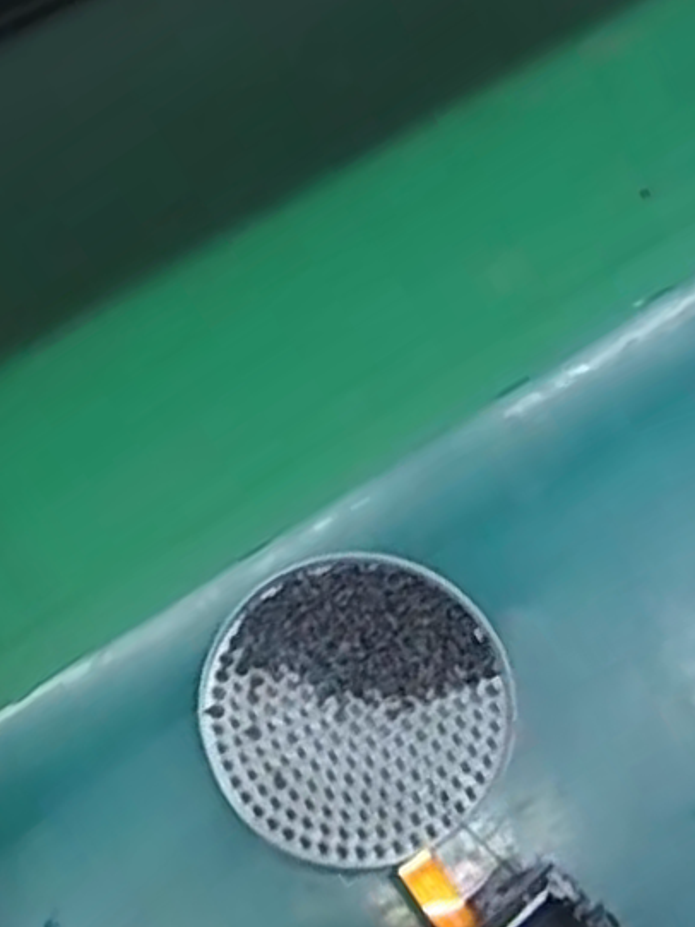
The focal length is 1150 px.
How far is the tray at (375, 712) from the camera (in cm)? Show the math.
Edge pixels: (355, 552), (355, 873)
Actual size ≈ 12.1 cm
Size in the image = 873 - 552 = 321 px
Depth = focal length · actual size / size in the image = 1150 · 12.1 / 321 = 43.3 cm
